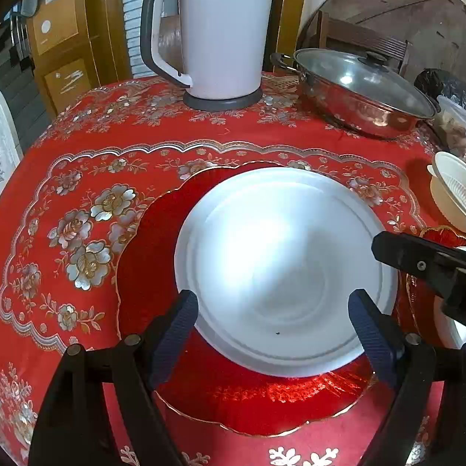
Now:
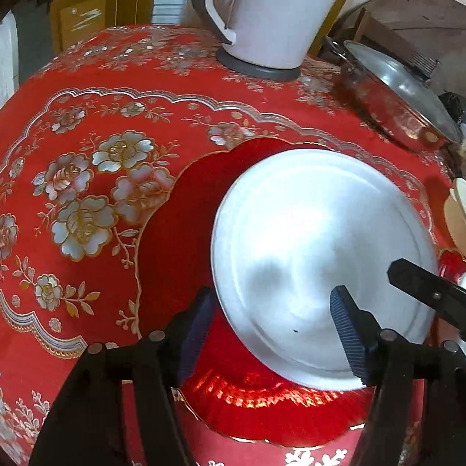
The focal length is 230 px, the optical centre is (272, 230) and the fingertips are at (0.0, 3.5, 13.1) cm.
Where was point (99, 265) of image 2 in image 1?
[102, 292]
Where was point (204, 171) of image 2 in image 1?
[163, 208]
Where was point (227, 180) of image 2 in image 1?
[183, 212]
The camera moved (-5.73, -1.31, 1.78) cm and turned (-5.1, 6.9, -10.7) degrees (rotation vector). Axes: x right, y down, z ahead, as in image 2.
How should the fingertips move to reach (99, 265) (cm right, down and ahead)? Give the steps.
Match in image 1: (102, 292)
Lens distortion: too large to triangulate
Depth by eye ≈ 12.7 cm
Right of the camera ≈ -12.3 cm
Down from the camera ≈ 2.5 cm
From the fingertips = (right, down, depth) − fingertips = (-12.3, 2.5, 12.7) − (0.0, 3.5, 13.1) = (-12.3, -1.0, -0.4) cm
Would closing now pinch that exact spot? no
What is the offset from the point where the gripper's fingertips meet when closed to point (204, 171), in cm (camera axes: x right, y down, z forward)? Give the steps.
Match in image 1: (163, 208)
Lens distortion: too large to triangulate
Depth by eye ≈ 13.1 cm
Right of the camera ≈ -4.1 cm
Down from the camera ≈ -3.6 cm
From the fingertips = (right, down, depth) − fingertips = (-4.1, -3.6, 13.1) − (0.0, 3.5, 13.1) = (-4.1, -7.1, 0.0) cm
Would closing now pinch that exact spot? no
